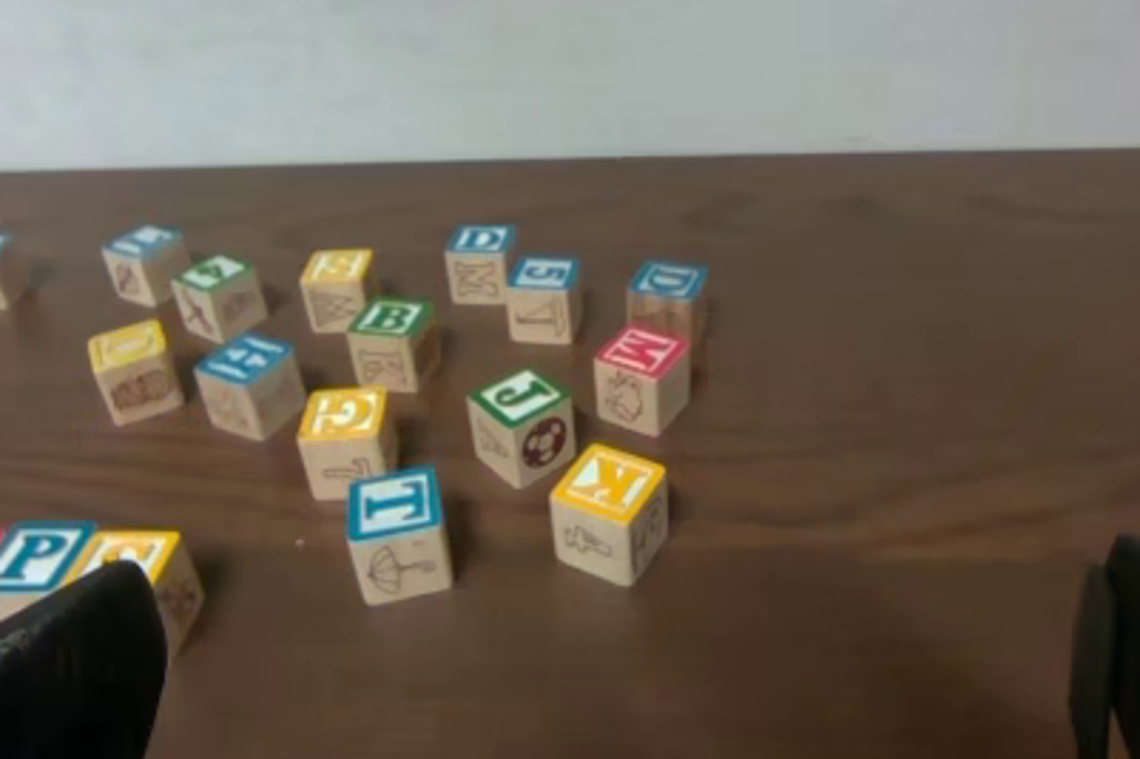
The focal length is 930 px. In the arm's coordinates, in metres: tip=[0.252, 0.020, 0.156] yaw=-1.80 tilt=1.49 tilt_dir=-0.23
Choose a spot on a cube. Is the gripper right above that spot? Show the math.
Cube: pixel (606, 501)
Going straight down, the gripper lands: below the image
Gap right in the image ~ -0.008 m
Gap up in the image ~ 0.165 m
Image right, in the arm's axes = (cos(yaw), sin(yaw)) = (cos(-1.80), sin(-1.80)) = (-0.227, -0.974)
Image up, in the arm's axes = (-sin(yaw), cos(yaw)) = (0.974, -0.227)
Move = gap right * image right + gap up * image up = -0.008 * (-0.227, -0.974) + 0.165 * (0.974, -0.227) = (0.163, -0.030) m
Target = tip + move = (0.252, 0.020) + (0.163, -0.030) = (0.415, -0.010) m
Distance to move = sqrt(0.163**2 + (-0.030)**2) = 0.166 m
Lined up (within 0.02 m)? 0.166 >= 0.02, so no
